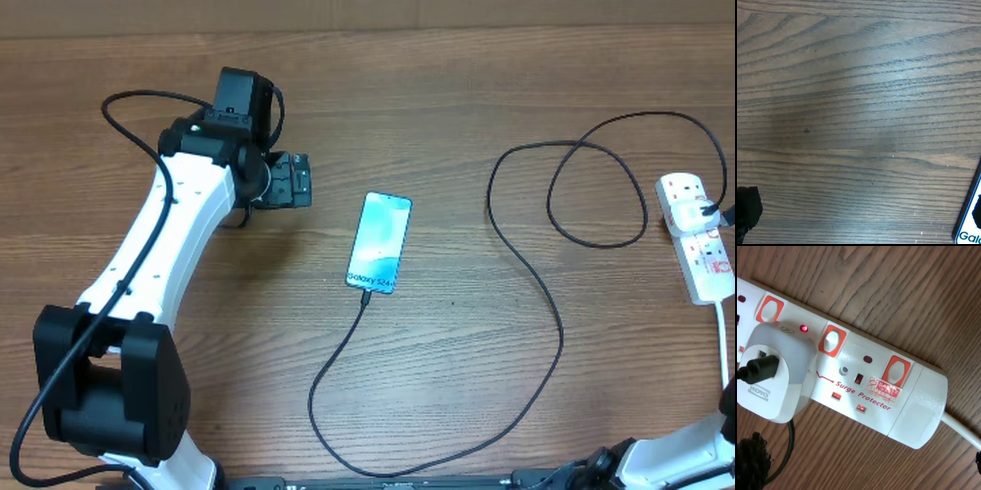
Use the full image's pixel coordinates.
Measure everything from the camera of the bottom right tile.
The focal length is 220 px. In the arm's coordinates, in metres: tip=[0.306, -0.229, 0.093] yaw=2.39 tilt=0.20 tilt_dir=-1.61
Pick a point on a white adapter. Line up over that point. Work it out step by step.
White adapter: pixel (773, 382)
Where the gripper would land: (892, 386)
Offset right in the picture ≈ -0.077 m
Offset up in the picture ≈ 0.010 m
Picture right, in the arm's axes = (cos(yaw), sin(yaw)) = (cos(2.39), sin(2.39)) = (-0.731, 0.683)
Picture up, in the arm's axes = (-sin(yaw), cos(yaw)) = (-0.683, -0.731)
Move = offset right × picture right + offset up × picture up = -0.077 × (-0.731, 0.683) + 0.010 × (-0.683, -0.731) = (0.049, -0.060) m
Target = tip + move = (0.306, -0.229) + (0.049, -0.060) = (0.355, -0.289) m
Length of the move = √(0.049² + (-0.060)²) = 0.077 m
Lined up before the move (within 0.02 m)? 0.077 ≥ 0.02, so no
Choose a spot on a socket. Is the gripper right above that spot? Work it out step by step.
Socket: pixel (867, 382)
Where the gripper would land: (892, 386)
Offset right in the picture ≈ -0.020 m
Offset up in the picture ≈ 0.002 m
Picture right, in the arm's axes = (cos(yaw), sin(yaw)) = (cos(2.39), sin(2.39)) = (-0.731, 0.683)
Picture up, in the arm's axes = (-sin(yaw), cos(yaw)) = (-0.683, -0.731)
Move = offset right × picture right + offset up × picture up = -0.020 × (-0.731, 0.683) + 0.002 × (-0.683, -0.731) = (0.013, -0.015) m
Target = tip + move = (0.306, -0.229) + (0.013, -0.015) = (0.319, -0.244) m
Length of the move = √(0.013² + (-0.015)²) = 0.01985 m
Lined up (within 0.02 m)? 0.01985 < 0.02, so yes
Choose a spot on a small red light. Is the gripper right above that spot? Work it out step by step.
Small red light: pixel (804, 328)
Where the gripper would land: (892, 386)
Offset right in the picture ≈ -0.070 m
Offset up in the picture ≈ 0.041 m
Picture right, in the arm's axes = (cos(yaw), sin(yaw)) = (cos(2.39), sin(2.39)) = (-0.731, 0.683)
Picture up, in the arm's axes = (-sin(yaw), cos(yaw)) = (-0.683, -0.731)
Move = offset right × picture right + offset up × picture up = -0.070 × (-0.731, 0.683) + 0.041 × (-0.683, -0.731) = (0.023, -0.078) m
Target = tip + move = (0.306, -0.229) + (0.023, -0.078) = (0.329, -0.307) m
Length of the move = √(0.023² + (-0.078)²) = 0.081 m
Lined up (within 0.02 m)? 0.081 ≥ 0.02, so no
